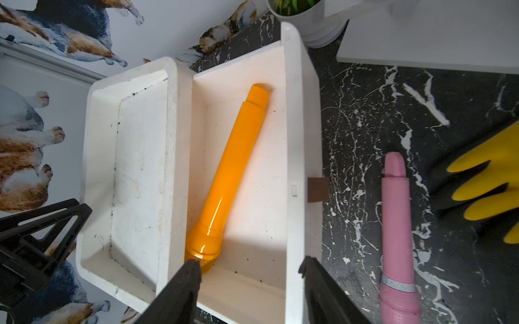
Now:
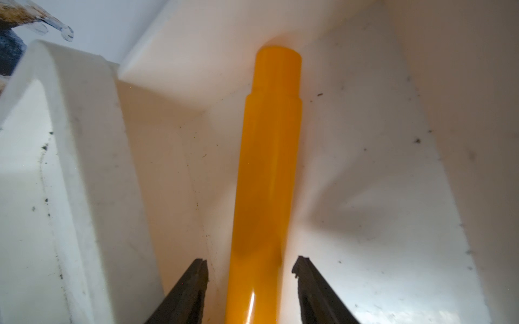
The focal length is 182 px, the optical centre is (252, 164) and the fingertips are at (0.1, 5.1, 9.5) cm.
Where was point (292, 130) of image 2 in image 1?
[256, 122]
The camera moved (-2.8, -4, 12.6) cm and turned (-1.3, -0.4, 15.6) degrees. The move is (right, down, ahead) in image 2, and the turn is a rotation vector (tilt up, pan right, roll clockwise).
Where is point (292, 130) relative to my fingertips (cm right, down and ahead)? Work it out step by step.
Same point in image 1: (256, 122)
Lens distortion: small, but non-square pixels can throw off triangulation
Depth ~ 9.8 cm
Right of the camera = (x - centre x) * depth / focal length = (292 - 252) * 9.8 / 182 = 2.2 cm
Down from the camera = (y - centre y) * depth / focal length = (130 - 164) * 9.8 / 182 = -1.8 cm
From the fingertips = (right, down, depth) - fingertips = (2.2, -1.8, 9.8) - (0.1, 5.1, 9.5) = (2.1, -6.9, 0.3) cm
Between the fingers? no
